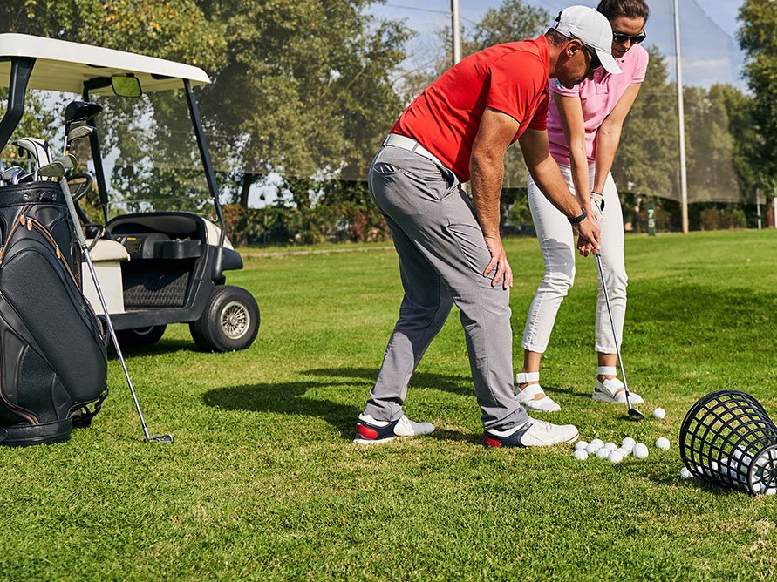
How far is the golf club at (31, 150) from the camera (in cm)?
410.9
